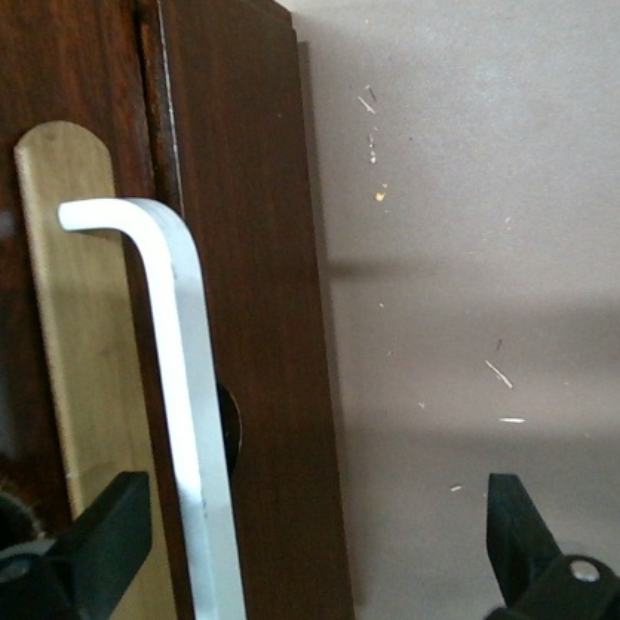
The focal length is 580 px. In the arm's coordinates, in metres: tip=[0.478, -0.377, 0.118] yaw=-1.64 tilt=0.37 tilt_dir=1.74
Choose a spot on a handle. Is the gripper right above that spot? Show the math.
Handle: pixel (152, 226)
Where the gripper would land: (425, 354)
Gap right in the image ~ -0.029 m
Gap up in the image ~ 0.077 m
Image right, in the arm's axes = (cos(yaw), sin(yaw)) = (cos(-1.64), sin(-1.64)) = (-0.069, -0.998)
Image up, in the arm's axes = (-sin(yaw), cos(yaw)) = (0.998, -0.069)
Move = gap right * image right + gap up * image up = -0.029 * (-0.069, -0.998) + 0.077 * (0.998, -0.069) = (0.079, 0.024) m
Target = tip + move = (0.478, -0.377) + (0.079, 0.024) = (0.557, -0.353) m
Length of the move = sqrt(0.079**2 + 0.024**2) = 0.083 m
Lined up (within 0.02 m)? 0.083 >= 0.02, so no
